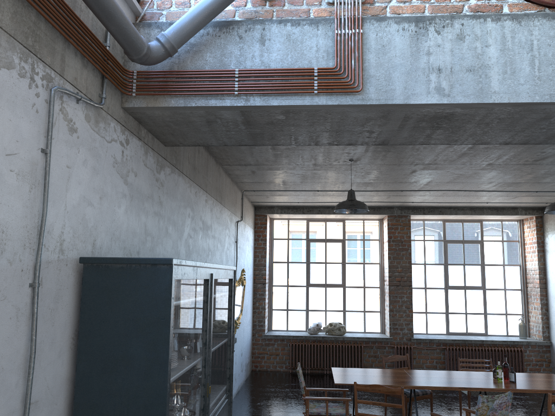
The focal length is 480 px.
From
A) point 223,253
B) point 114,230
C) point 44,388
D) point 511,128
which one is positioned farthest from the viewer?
point 223,253

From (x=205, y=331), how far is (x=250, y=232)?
7.21m

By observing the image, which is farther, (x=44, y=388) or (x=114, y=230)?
(x=114, y=230)

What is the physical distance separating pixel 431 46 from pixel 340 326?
8840 millimetres

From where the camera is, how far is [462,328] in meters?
11.9

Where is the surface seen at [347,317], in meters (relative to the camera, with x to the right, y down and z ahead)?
(1.77, 2.76, 12.09)

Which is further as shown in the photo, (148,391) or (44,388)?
(148,391)

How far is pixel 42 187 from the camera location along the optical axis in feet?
8.29

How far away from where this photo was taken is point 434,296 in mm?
12010

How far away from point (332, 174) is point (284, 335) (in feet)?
16.3

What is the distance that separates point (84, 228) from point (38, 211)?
0.52 meters

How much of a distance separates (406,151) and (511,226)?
7075mm

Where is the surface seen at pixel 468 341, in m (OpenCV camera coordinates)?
(4.35, 3.05, 10.98)

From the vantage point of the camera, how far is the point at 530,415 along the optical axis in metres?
7.87

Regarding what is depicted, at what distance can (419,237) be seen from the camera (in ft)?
40.2

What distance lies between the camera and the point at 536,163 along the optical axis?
277 inches

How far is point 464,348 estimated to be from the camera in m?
10.9

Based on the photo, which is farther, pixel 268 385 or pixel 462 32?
pixel 268 385

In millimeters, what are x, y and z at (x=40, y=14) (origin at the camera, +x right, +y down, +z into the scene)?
(-1236, -1009, 2511)

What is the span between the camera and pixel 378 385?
5498 mm

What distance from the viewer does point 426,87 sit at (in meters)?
3.41

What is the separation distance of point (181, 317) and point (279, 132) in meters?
1.81

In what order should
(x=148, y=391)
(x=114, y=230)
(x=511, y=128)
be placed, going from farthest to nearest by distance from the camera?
1. (x=511, y=128)
2. (x=114, y=230)
3. (x=148, y=391)
